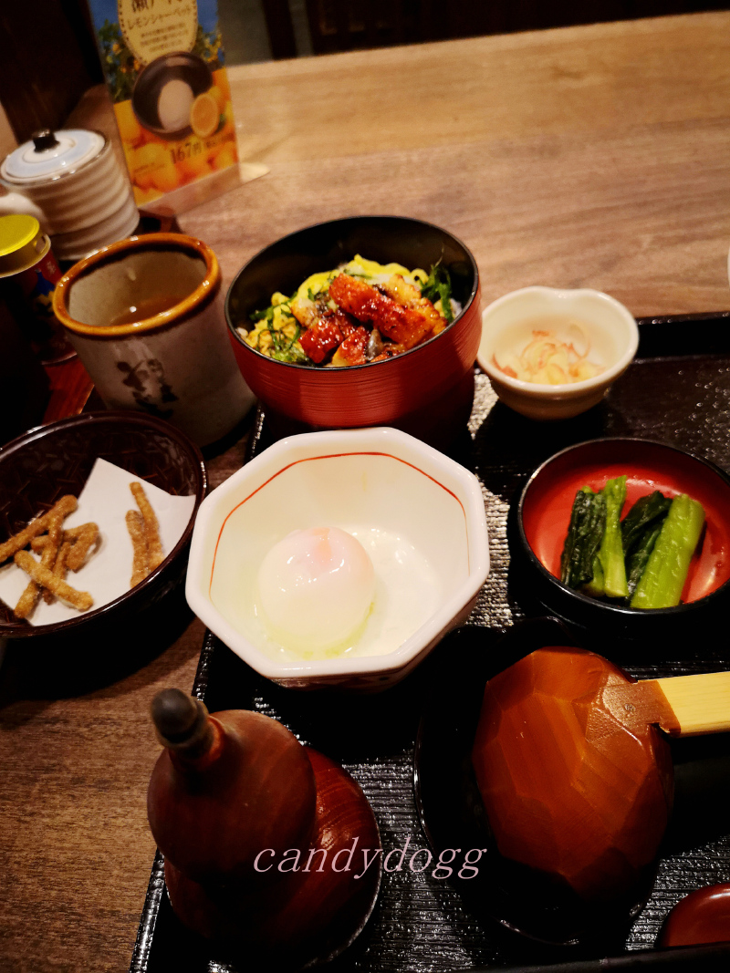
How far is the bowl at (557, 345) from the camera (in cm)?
37.7
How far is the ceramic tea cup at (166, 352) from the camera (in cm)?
39.6
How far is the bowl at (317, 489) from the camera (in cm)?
30.9
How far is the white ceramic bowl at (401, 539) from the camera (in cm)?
30.9
